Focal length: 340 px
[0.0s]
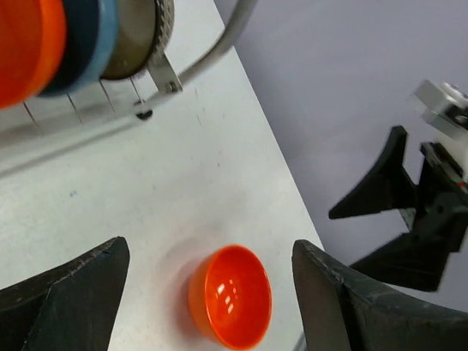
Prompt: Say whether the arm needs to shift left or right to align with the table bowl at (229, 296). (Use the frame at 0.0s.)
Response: right

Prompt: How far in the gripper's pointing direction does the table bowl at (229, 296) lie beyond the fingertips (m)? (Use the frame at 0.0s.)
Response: 0.091m

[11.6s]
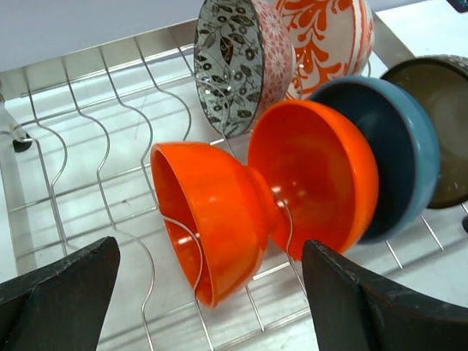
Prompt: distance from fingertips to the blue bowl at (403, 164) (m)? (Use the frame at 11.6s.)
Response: 0.129m

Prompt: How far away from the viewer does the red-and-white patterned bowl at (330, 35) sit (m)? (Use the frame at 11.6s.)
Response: 0.315m

